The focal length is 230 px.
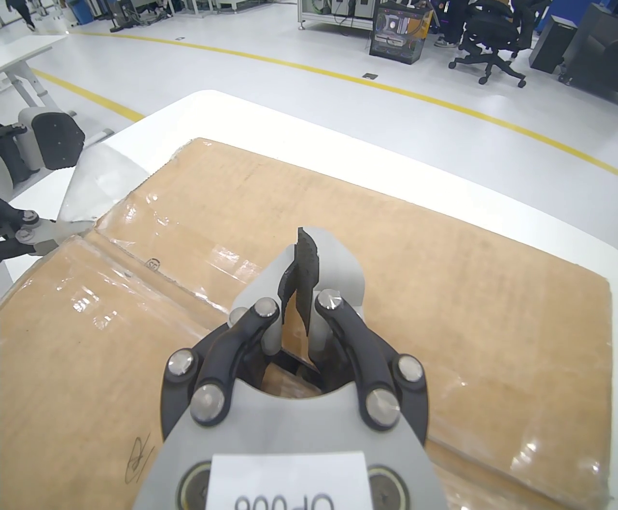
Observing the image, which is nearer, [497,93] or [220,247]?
[220,247]

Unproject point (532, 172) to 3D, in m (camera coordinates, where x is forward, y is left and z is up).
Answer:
(1.246, -1.401, 0.446)

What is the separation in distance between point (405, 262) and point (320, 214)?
5.9 centimetres

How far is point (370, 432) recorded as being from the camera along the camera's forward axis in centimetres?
5.2

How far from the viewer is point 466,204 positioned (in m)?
0.358

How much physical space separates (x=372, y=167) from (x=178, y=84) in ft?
7.889

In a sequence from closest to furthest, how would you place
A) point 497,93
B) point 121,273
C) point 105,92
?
point 121,273
point 497,93
point 105,92

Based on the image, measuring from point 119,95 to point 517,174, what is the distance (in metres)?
3.109

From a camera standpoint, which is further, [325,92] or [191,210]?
[325,92]

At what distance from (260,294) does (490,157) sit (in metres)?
1.813

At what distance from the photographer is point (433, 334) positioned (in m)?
0.102

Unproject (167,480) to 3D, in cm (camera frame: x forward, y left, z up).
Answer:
(4.4, 2.6, -4.8)

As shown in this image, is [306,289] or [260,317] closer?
[260,317]

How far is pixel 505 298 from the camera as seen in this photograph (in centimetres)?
10.9

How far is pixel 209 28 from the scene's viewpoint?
2.960m

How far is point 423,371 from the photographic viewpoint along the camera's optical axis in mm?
67

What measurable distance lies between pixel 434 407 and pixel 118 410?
0.131 meters

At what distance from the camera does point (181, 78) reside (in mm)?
2105

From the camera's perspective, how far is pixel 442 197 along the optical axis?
368 mm

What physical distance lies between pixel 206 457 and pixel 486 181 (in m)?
1.645

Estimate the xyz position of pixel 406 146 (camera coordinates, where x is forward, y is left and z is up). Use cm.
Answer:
(141.0, -68.4, 63.4)

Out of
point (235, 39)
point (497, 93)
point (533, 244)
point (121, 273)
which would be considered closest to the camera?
point (121, 273)

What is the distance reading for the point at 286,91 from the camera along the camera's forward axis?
185.3 cm
